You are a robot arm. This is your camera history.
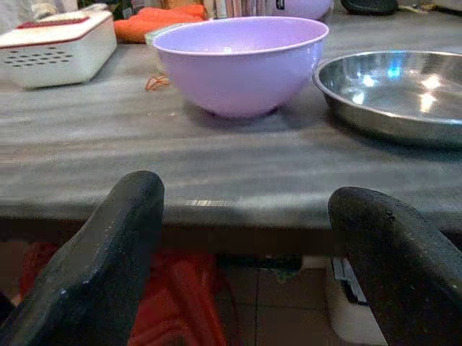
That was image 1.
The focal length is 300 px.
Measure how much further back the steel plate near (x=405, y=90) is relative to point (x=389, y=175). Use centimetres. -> 7.4 centimeters
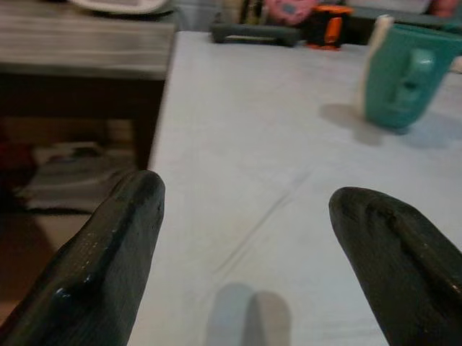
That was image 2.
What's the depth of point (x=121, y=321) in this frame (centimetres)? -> 6.7 centimeters
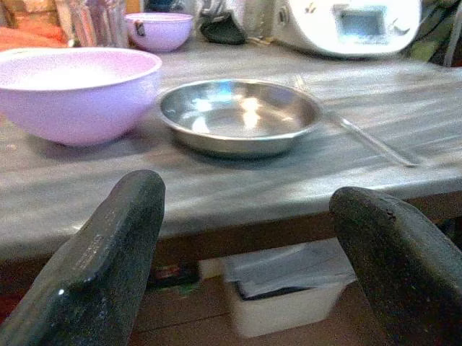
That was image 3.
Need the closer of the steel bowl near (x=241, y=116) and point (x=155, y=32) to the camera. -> The steel bowl near (x=241, y=116)
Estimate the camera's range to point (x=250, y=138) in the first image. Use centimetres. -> 23.6 centimeters
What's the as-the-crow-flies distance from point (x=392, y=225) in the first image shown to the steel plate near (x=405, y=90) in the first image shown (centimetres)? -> 23.8 centimeters
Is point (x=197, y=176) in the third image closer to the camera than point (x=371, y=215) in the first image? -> No
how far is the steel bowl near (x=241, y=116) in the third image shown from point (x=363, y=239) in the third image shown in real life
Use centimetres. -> 24.8 centimeters
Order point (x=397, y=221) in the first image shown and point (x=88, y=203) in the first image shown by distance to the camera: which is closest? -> Point (x=397, y=221) in the first image shown
